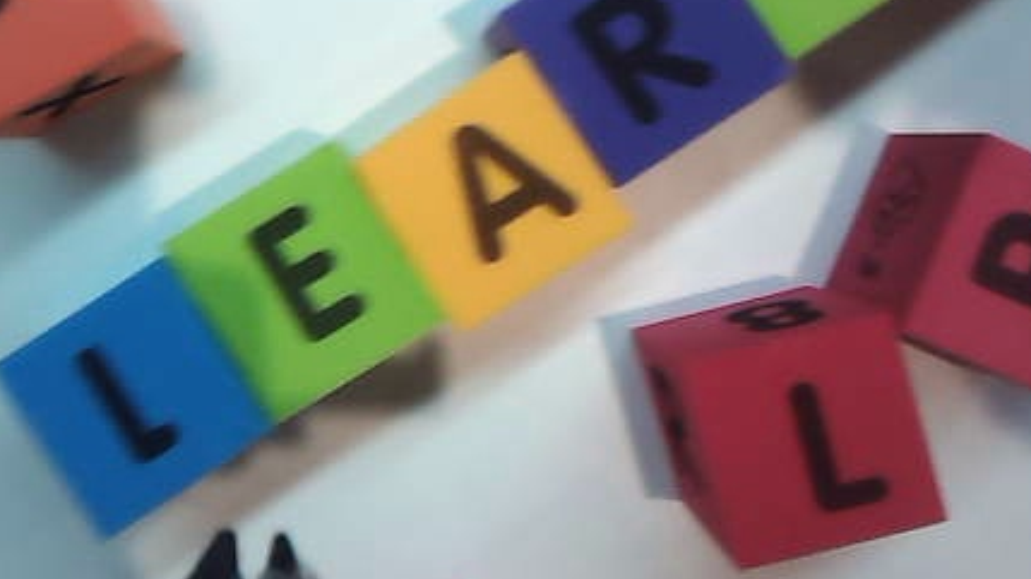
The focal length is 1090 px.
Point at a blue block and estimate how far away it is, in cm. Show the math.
Location: (130, 395)
Endpoints: (79, 313), (189, 484)
Apparent size = sqrt((189 - 79)**2 + (484 - 313)**2) = 203 px
True size ~ 4.9 cm
Distance from the camera = focal length * true size / apparent size = 1090 * 4.9 / 203 = 26.3 cm
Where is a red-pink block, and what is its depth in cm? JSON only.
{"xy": [974, 234], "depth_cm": 25.3}
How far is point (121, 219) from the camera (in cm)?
31.0
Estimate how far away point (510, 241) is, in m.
0.255
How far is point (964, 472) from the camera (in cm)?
30.3
